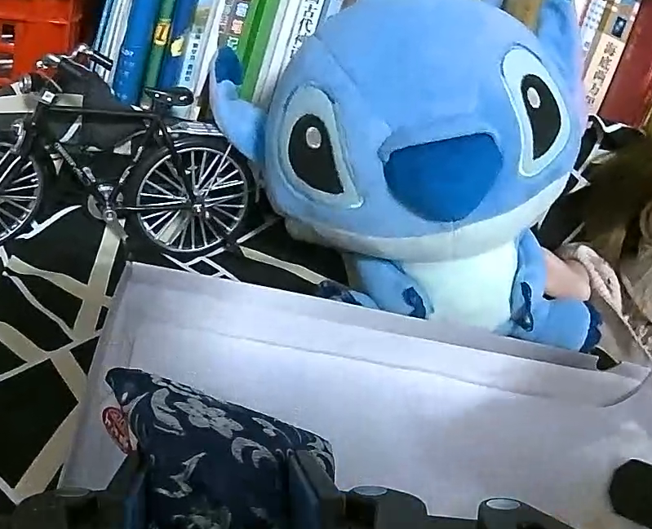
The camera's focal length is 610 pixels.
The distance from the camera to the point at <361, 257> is 30.9 cm.
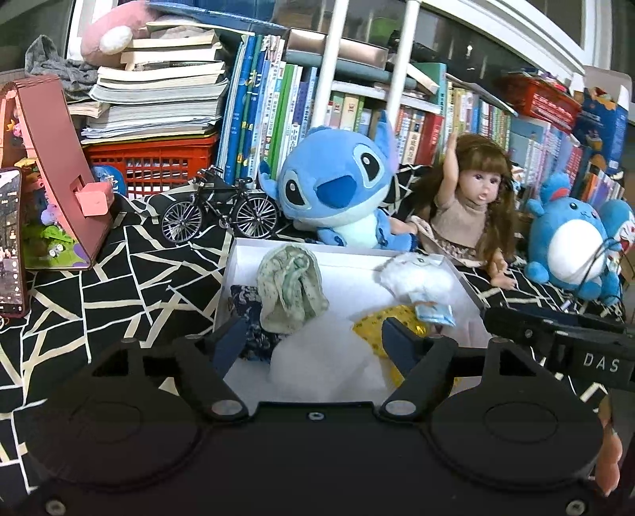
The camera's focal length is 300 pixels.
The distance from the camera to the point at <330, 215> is 36.2 cm.
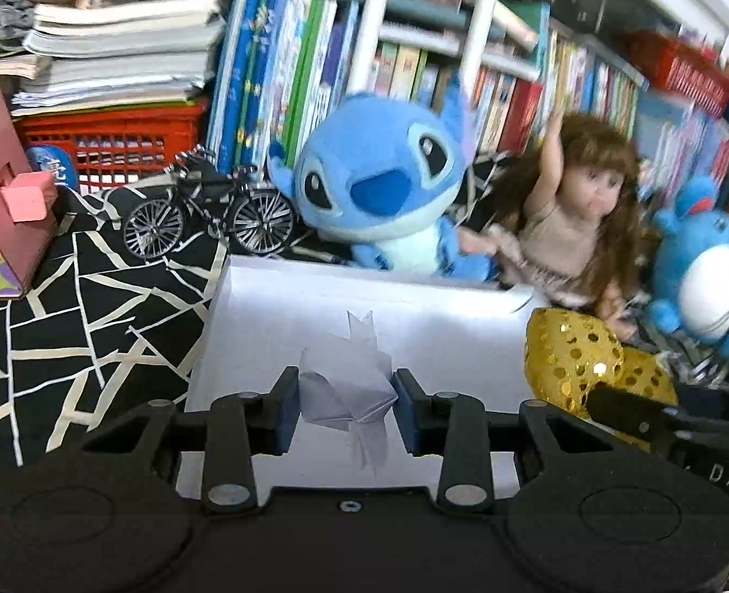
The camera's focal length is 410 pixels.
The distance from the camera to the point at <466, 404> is 9.5 cm.
